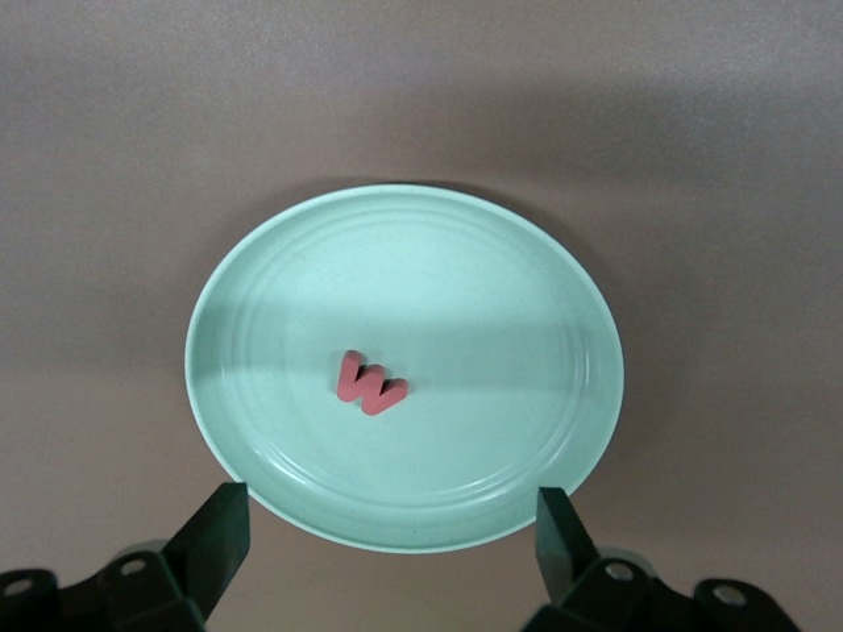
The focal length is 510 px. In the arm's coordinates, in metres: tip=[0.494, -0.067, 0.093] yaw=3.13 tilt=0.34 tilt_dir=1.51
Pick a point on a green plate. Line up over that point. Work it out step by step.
Green plate: pixel (499, 329)
Spot straight below the gripper: (407, 367)
Error right in the image ≈ 0.044 m
Error up in the image ≈ 0.021 m
Image right, in the arm's axes = (cos(yaw), sin(yaw)) = (cos(3.13), sin(3.13)) = (-1.000, 0.012)
Image up, in the arm's axes = (-sin(yaw), cos(yaw)) = (-0.012, -1.000)
Move = error right · image right + error up · image up = 0.044 · (-1.000, 0.012) + 0.021 · (-0.012, -1.000) = (-0.044, -0.020) m
New position = tip + move = (0.494, -0.067) + (-0.044, -0.020) = (0.450, -0.087) m
Length of the move = √((-0.044)² + (-0.020)²) = 0.048 m
Lined up already (within 0.02 m)? 0.048 ≥ 0.02, so no
